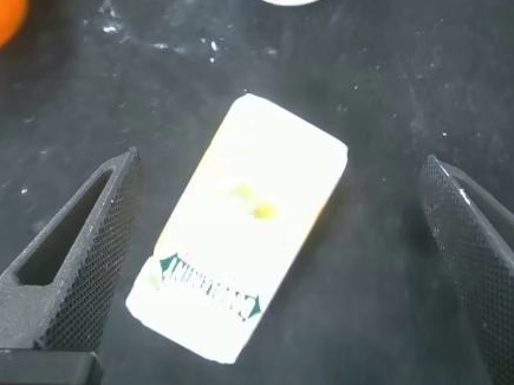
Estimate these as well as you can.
The small yellow-white juice carton is approximately 0.041 m in width.
In real life, the small yellow-white juice carton is about 0.080 m long.
The picture puts the small yellow-white juice carton at a depth of 0.120 m.
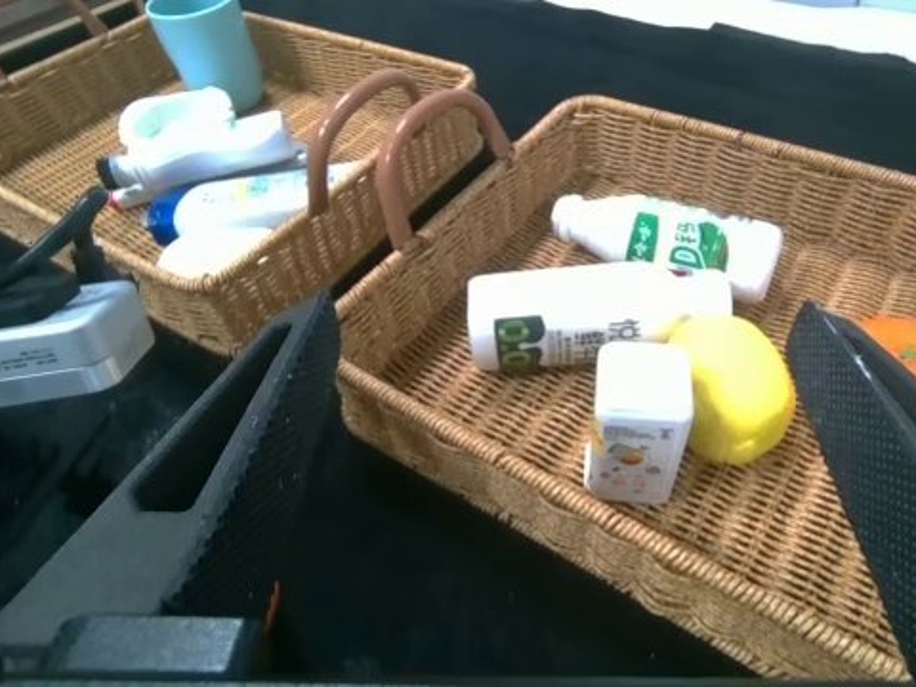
The juice carton is approximately 0.041 m in width.
The picture puts the juice carton at a depth of 0.266 m.
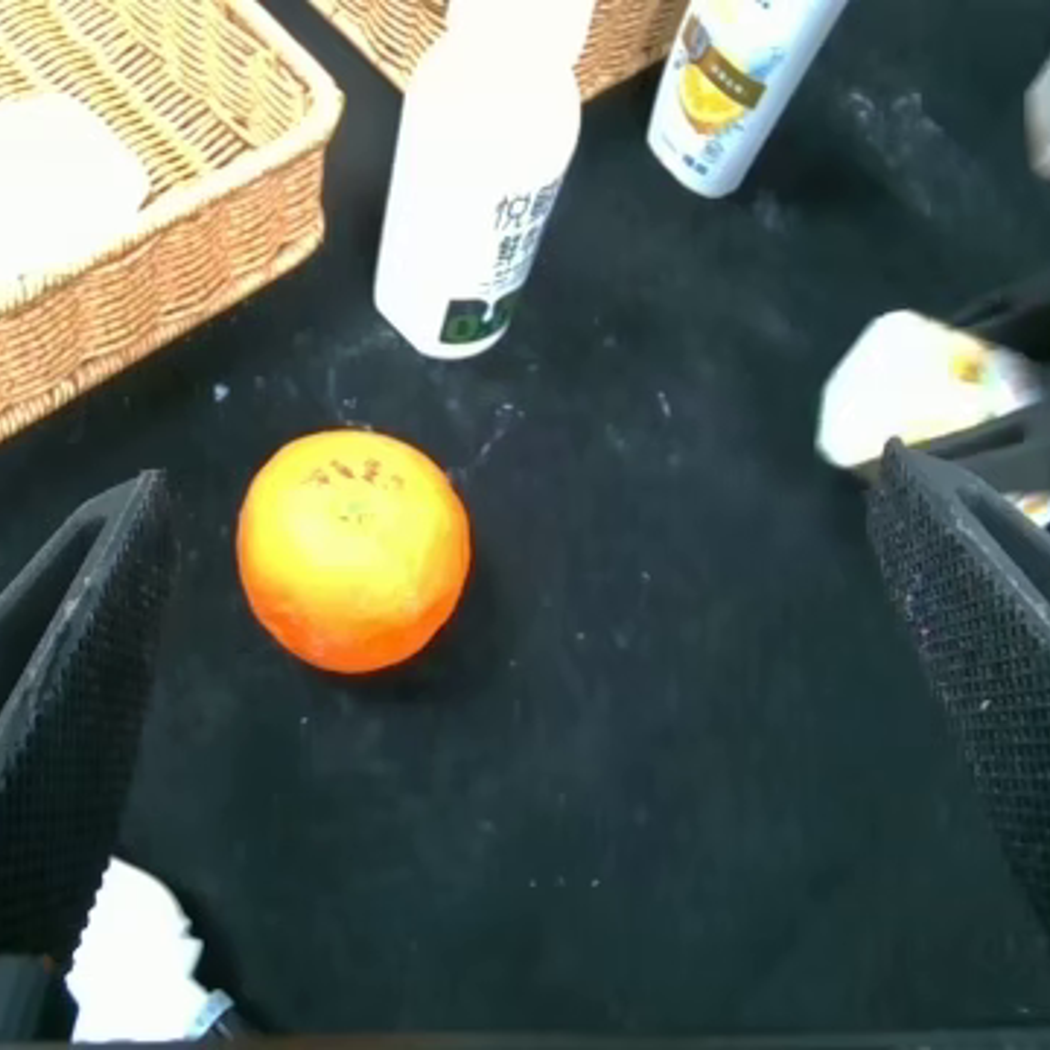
The orange is approximately 0.069 m in width.
The picture puts the orange at a depth of 0.266 m.
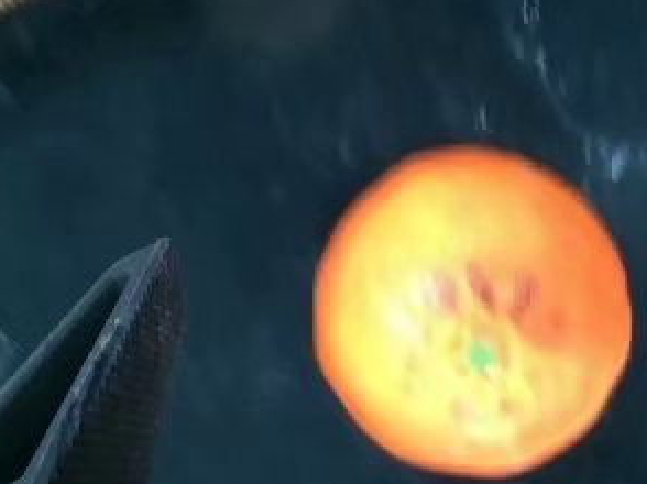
The picture puts the orange at a depth of 0.135 m.
